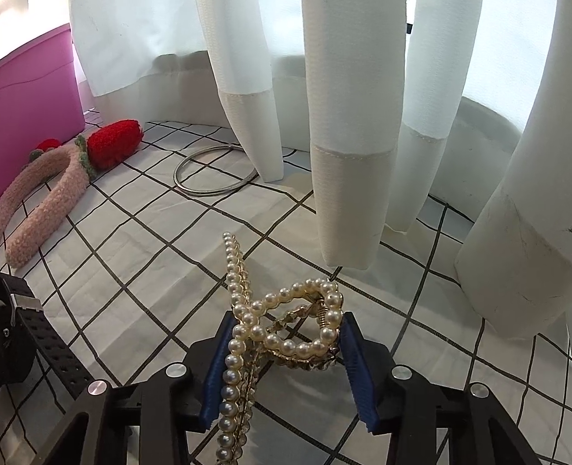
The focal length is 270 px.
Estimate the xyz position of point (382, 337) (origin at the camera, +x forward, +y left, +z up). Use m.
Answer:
(0.121, -0.048, -0.052)

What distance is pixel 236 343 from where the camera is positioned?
88 mm

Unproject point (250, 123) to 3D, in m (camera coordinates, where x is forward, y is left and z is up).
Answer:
(0.174, 0.024, 0.074)

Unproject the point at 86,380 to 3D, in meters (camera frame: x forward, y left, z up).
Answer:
(0.095, 0.104, -0.072)

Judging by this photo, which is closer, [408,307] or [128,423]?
[128,423]

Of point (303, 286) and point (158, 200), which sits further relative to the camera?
point (158, 200)

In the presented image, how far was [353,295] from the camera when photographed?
13.9 cm

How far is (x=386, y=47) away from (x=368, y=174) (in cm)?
5.3

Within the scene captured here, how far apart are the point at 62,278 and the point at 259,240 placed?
5.72 inches

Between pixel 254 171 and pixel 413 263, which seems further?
pixel 254 171

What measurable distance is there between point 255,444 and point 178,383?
5.3 cm

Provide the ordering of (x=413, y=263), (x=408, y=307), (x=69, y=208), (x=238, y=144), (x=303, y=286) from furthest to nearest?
1. (x=238, y=144)
2. (x=69, y=208)
3. (x=413, y=263)
4. (x=408, y=307)
5. (x=303, y=286)

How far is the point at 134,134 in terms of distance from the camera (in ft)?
0.78

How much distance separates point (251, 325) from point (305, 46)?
0.354ft

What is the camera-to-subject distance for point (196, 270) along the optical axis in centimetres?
14.8

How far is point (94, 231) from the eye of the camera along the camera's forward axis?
17.1 cm

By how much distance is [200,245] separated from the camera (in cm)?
16.0

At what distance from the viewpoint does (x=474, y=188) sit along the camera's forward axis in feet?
0.56

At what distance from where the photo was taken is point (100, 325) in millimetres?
120

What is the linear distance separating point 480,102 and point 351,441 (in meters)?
0.21

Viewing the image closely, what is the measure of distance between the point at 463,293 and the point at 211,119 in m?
0.29

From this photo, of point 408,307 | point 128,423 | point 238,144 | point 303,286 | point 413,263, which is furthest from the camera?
point 238,144

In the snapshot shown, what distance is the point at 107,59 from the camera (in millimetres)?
206
